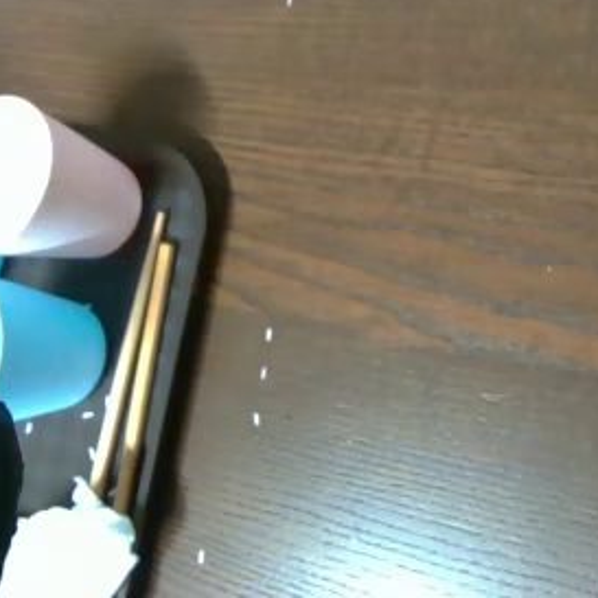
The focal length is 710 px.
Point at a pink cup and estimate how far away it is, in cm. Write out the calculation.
Pixel: (36, 196)
Opposite edges: (35, 252), (38, 110)
Apparent span = √((38 − 35)² + (252 − 110)²) = 142 px
Physical span ≈ 6.7 cm
Distance from the camera = focal length × physical span / apparent span = 710 × 6.7 / 142 = 33.5 cm
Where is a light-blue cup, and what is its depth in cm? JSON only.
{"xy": [1, 358], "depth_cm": 30.7}
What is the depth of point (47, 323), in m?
0.34
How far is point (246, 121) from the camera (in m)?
0.40
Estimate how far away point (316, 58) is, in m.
0.39
